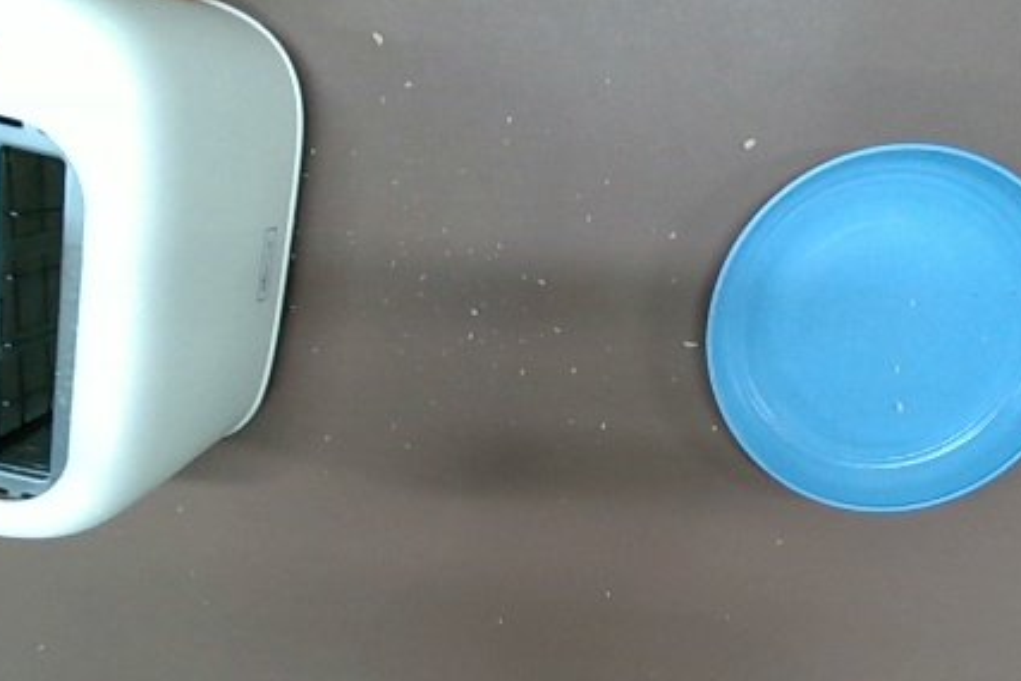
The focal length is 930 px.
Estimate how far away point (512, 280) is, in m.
0.50
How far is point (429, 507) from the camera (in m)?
0.54
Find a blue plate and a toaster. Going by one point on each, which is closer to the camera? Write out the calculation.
Blue plate: pixel (897, 304), depth ≈ 49.8 cm
Toaster: pixel (113, 111), depth ≈ 32.4 cm
Compare the depths: 32.4 < 49.8
Answer: toaster
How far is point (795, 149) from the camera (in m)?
0.48
